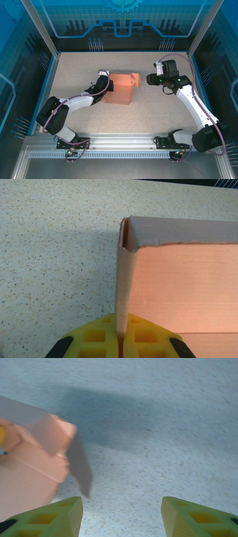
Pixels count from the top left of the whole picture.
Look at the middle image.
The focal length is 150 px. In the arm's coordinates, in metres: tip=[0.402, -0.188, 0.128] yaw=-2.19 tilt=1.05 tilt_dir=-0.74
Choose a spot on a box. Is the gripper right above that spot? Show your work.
Box: pixel (182, 291)
Spot straight below the gripper: (103, 340)
Gap right in the image ≈ 0.045 m
Gap up in the image ≈ 0.023 m
Image right, in the arm's axes = (cos(yaw), sin(yaw)) = (cos(-2.19), sin(-2.19)) = (-0.580, -0.814)
Image up, in the arm's axes = (-sin(yaw), cos(yaw)) = (0.814, -0.580)
Move = gap right · image right + gap up · image up = 0.045 · (-0.580, -0.814) + 0.023 · (0.814, -0.580) = (-0.007, -0.050) m
New position = tip + move = (0.402, -0.188) + (-0.007, -0.050) = (0.395, -0.238) m
Length of the move = √((-0.007)² + (-0.050)²) = 0.050 m
Lined up (within 0.02 m)? 0.050 ≥ 0.02, so no
